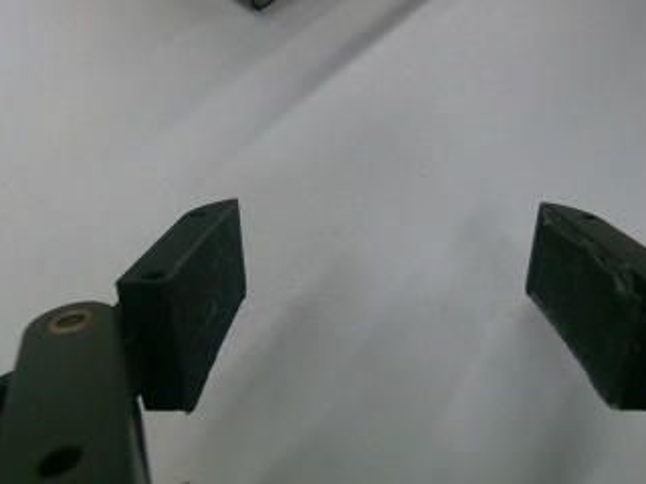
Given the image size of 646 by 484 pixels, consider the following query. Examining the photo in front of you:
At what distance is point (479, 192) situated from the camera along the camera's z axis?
0.134 m

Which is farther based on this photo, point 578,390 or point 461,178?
point 461,178

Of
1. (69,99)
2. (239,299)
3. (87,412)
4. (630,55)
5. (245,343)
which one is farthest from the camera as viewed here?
(69,99)

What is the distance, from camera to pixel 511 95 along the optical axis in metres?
0.149

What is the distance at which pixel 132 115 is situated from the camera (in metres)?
0.175

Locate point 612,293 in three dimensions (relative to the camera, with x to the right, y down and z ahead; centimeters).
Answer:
(5.1, 0.9, 7.2)

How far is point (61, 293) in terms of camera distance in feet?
0.472

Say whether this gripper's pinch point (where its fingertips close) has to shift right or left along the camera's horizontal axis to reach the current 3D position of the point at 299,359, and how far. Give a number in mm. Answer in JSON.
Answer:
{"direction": "left", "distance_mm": 20}

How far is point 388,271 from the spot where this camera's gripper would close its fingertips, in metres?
0.025

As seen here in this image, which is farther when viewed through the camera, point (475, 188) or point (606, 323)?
point (475, 188)

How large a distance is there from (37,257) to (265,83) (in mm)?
100

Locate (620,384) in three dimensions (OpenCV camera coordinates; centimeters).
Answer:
(5.1, 2.5, 7.1)

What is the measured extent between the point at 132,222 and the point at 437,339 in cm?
10.6

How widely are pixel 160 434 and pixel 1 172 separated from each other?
122mm

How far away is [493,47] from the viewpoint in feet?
0.527

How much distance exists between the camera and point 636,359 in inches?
2.70

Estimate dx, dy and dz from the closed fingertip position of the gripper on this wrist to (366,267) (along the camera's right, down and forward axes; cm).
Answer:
(-0.1, 1.2, 2.3)

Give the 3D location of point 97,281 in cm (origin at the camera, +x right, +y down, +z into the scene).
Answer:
(-7.0, 1.2, 14.4)

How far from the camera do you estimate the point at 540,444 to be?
0.331 ft

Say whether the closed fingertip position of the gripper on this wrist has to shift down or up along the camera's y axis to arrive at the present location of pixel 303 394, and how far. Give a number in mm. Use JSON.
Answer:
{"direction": "down", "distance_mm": 45}

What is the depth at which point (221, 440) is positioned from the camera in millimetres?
115

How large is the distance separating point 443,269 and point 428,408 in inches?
1.52

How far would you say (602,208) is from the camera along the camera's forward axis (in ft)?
0.409

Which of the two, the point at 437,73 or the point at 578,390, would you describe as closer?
the point at 578,390

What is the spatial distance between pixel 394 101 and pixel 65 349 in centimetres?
12.8

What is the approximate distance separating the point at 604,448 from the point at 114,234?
154 millimetres

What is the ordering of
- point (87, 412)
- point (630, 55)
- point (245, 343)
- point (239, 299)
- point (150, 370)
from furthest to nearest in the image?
point (630, 55)
point (245, 343)
point (239, 299)
point (150, 370)
point (87, 412)
